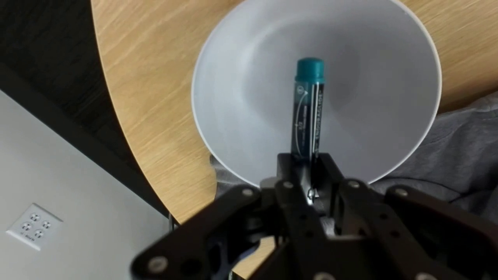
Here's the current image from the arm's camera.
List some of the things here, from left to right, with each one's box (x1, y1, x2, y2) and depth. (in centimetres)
1. white electrical outlet: [6, 203, 63, 250]; 98.3 cm
2. white bowl: [192, 0, 442, 186]; 23.5 cm
3. gray cloth: [210, 93, 498, 223]; 27.7 cm

